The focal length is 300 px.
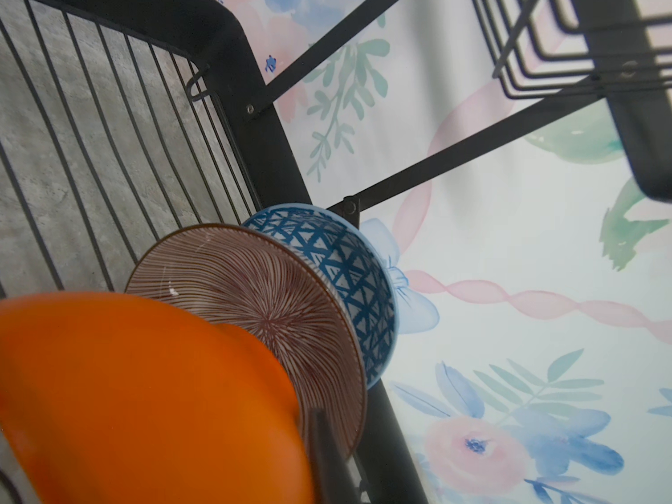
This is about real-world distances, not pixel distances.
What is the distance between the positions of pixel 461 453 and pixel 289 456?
0.46 metres

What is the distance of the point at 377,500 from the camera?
0.26 m

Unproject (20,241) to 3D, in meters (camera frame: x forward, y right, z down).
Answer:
(0.111, -0.139, -0.004)

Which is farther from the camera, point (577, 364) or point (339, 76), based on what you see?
point (577, 364)

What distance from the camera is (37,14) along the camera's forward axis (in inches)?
5.60

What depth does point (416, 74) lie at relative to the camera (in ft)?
0.87

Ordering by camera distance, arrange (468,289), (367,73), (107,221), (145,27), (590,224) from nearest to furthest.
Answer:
(107,221)
(145,27)
(367,73)
(590,224)
(468,289)

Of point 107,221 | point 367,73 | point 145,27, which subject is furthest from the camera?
point 367,73

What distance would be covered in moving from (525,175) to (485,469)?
0.37 meters

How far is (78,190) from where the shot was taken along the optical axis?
0.14 m

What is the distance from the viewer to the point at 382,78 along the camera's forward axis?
0.27m

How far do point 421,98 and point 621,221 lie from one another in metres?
0.19

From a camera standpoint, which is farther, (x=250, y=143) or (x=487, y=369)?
(x=487, y=369)

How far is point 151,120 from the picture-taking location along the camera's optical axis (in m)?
0.19

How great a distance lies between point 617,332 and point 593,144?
0.17 metres

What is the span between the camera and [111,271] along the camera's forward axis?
14.2 cm

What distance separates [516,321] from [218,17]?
36.7 cm

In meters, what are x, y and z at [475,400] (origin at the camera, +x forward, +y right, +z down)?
(0.395, 0.164, 0.169)

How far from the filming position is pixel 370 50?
0.26m

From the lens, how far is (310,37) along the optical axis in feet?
0.87

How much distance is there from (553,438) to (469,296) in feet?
0.66

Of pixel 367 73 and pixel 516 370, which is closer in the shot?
pixel 367 73

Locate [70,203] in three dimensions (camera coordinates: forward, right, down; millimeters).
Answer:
(133, -136, -24)
